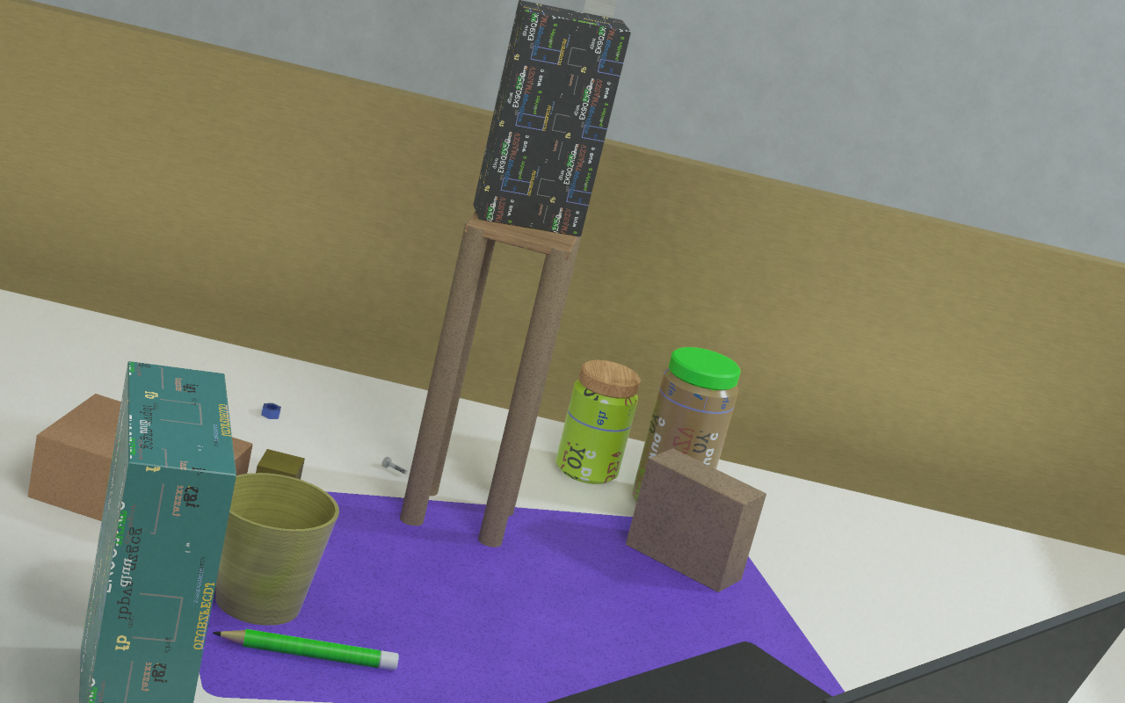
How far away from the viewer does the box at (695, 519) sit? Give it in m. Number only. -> 1.70
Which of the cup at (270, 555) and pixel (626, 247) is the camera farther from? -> pixel (626, 247)
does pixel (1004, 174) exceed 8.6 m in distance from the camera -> no
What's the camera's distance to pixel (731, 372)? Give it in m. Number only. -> 1.77
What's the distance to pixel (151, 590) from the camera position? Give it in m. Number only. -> 1.21
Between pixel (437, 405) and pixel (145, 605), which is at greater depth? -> pixel (437, 405)
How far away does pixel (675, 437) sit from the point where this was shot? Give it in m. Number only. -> 1.78
